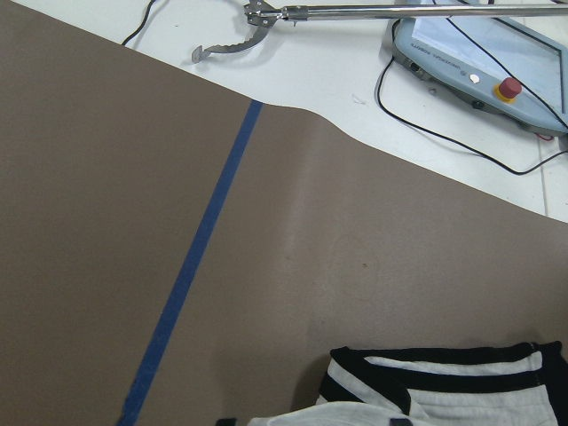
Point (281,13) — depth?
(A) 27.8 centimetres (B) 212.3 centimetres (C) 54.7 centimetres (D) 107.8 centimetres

C

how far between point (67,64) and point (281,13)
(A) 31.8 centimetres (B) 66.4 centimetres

A

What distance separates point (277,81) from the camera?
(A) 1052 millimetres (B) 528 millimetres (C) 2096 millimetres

B

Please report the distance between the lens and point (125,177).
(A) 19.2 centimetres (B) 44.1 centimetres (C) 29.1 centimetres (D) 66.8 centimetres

C

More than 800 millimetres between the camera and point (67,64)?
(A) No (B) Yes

A

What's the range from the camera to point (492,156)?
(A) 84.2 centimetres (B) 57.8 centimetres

B

